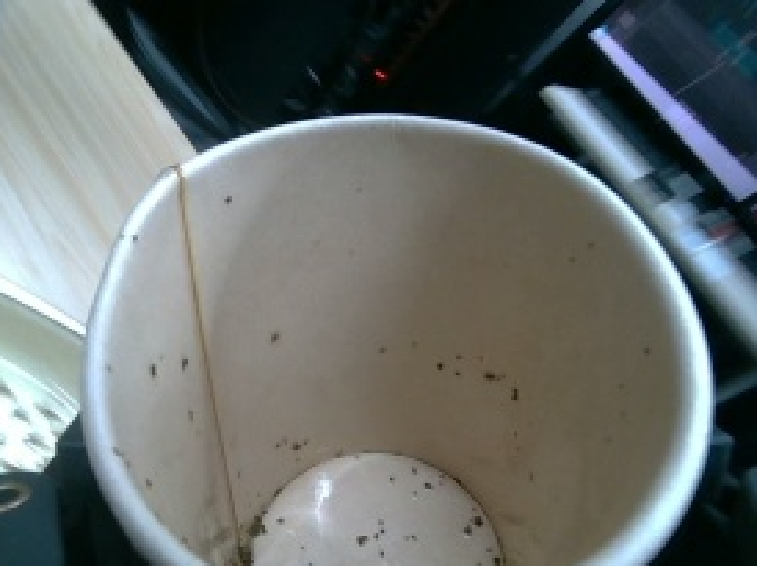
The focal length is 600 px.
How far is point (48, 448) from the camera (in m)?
0.206
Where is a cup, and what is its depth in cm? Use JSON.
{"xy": [396, 324], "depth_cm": 13.2}
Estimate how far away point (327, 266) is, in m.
0.116
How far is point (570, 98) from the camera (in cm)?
145.6
